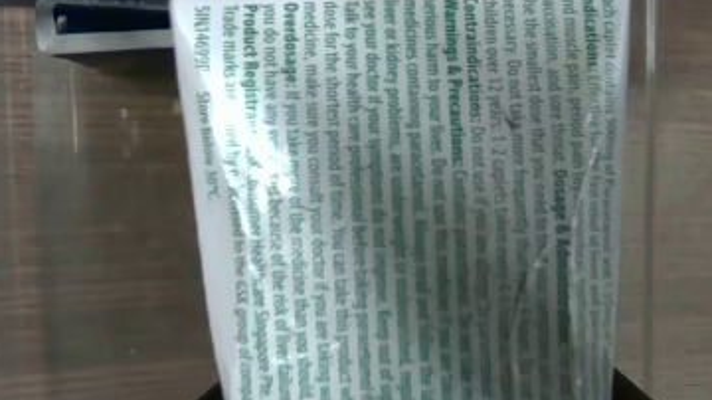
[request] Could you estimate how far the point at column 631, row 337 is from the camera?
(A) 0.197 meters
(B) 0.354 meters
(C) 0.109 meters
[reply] A
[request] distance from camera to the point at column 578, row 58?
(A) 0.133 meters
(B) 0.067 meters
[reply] B
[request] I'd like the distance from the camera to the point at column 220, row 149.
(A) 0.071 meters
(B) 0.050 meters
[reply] A
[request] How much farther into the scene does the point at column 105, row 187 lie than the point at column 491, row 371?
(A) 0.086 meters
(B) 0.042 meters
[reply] A
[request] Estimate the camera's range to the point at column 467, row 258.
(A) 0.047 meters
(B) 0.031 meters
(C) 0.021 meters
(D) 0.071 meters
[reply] D
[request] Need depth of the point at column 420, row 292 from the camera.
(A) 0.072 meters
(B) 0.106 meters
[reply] A
